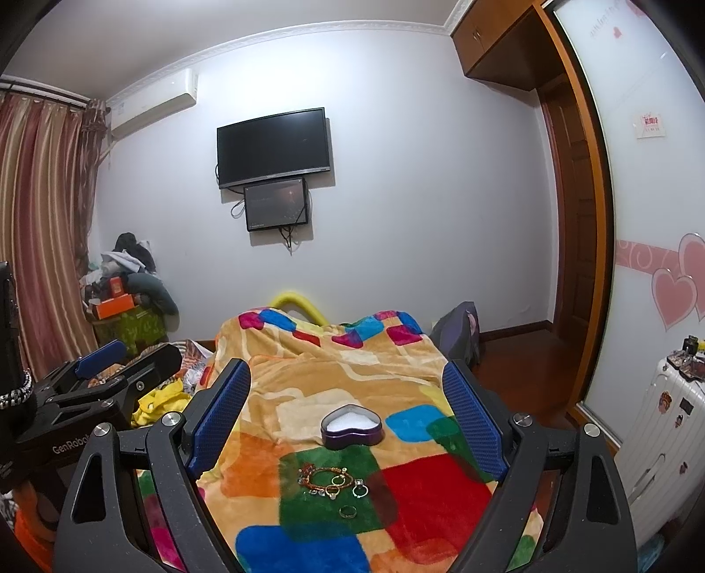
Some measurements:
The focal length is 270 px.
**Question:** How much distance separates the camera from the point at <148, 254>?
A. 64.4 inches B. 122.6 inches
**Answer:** A

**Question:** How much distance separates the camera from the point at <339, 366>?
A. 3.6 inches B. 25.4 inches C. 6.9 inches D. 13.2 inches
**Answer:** B

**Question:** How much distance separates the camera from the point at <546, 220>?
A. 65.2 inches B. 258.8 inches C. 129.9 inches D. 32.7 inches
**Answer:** A

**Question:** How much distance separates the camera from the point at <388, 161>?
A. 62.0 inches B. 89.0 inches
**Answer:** A

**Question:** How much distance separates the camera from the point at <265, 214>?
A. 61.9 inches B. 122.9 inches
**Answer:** A

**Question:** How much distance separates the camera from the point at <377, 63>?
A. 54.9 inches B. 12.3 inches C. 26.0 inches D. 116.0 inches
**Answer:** A

